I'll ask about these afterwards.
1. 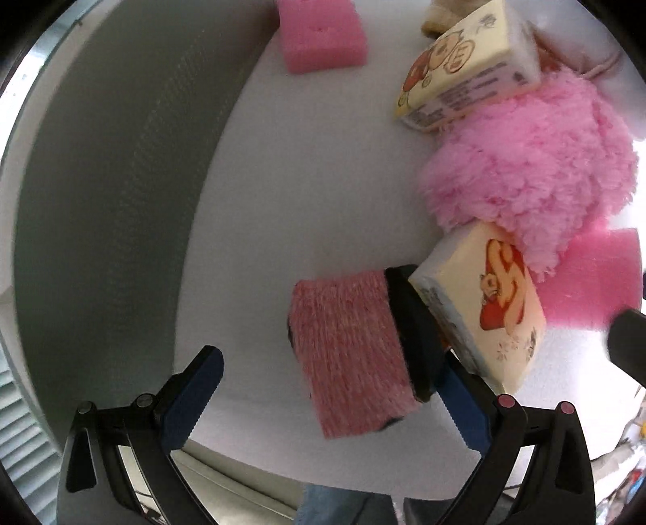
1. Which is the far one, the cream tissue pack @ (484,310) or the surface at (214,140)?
surface at (214,140)
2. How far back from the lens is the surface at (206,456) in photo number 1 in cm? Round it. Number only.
13
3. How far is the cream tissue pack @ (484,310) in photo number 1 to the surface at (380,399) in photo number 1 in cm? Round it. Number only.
5
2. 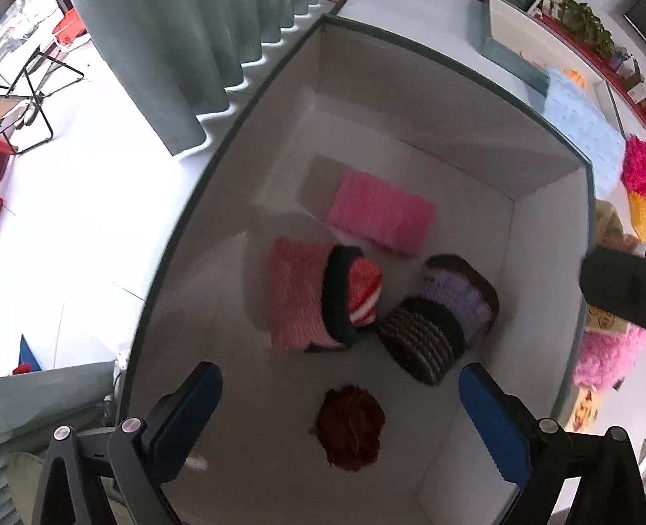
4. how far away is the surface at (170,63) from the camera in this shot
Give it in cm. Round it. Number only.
52
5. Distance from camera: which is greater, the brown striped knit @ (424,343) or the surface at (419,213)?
surface at (419,213)
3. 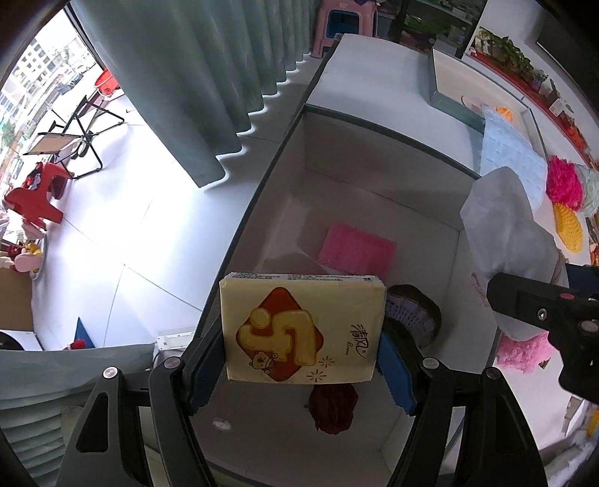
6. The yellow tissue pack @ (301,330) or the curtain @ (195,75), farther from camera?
curtain
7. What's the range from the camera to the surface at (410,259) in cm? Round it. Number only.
23
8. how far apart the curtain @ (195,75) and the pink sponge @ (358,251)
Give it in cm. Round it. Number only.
67
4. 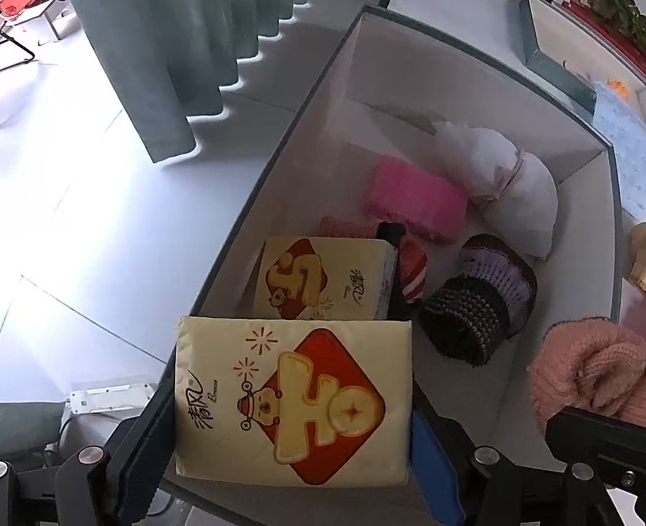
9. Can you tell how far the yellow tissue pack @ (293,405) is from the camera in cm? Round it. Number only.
9
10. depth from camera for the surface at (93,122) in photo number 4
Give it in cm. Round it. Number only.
90
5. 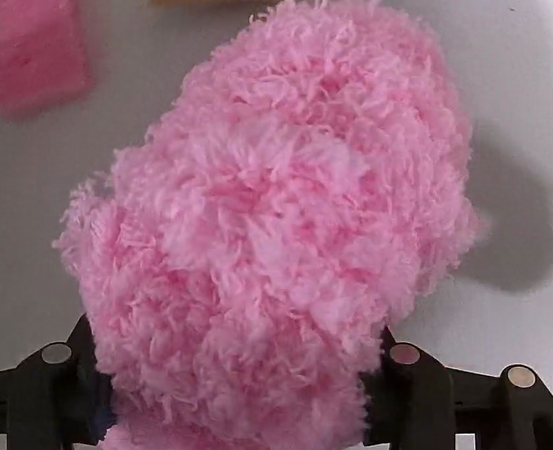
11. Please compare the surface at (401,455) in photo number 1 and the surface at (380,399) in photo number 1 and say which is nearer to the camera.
surface at (380,399) in photo number 1
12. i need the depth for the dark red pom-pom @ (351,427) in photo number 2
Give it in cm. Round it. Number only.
16
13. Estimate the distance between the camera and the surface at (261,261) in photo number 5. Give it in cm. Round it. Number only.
8
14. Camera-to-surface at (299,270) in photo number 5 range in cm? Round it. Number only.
8
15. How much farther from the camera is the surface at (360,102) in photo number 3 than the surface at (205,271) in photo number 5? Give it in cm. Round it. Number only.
20
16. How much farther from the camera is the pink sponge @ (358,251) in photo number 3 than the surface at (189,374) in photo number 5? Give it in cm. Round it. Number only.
14
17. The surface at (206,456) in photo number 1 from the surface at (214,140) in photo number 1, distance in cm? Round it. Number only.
20
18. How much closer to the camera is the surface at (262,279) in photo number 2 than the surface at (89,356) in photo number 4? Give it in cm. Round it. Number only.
50
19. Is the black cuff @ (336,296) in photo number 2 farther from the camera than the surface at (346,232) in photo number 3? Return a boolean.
false
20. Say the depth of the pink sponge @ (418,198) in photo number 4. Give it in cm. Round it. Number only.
23
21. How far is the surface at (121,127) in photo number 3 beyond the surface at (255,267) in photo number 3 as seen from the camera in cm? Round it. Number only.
82
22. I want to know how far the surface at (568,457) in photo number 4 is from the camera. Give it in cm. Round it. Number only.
8
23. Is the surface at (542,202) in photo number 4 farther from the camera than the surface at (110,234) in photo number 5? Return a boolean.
true
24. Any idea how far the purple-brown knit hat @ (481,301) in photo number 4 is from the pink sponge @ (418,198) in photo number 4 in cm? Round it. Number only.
8
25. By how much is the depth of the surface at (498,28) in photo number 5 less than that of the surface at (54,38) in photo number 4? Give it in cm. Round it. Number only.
78
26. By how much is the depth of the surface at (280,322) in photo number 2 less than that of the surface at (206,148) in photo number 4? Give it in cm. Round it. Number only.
72
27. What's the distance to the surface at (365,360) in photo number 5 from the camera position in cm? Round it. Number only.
8
